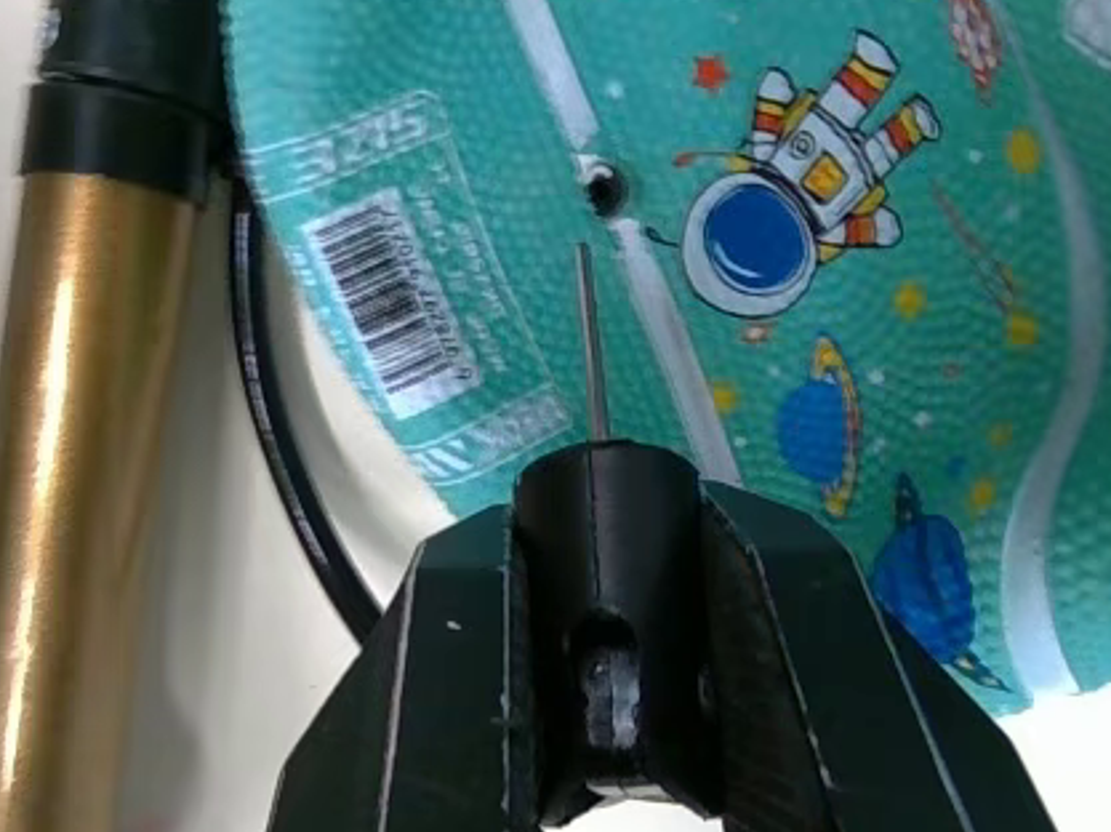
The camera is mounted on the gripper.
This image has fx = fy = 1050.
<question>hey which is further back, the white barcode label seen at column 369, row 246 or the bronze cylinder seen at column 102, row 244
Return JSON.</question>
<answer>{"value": "bronze cylinder"}</answer>
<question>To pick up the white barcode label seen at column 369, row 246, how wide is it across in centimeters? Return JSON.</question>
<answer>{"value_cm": 1.3}</answer>
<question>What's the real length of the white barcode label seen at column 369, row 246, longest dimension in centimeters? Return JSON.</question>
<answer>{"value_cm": 2.8}</answer>
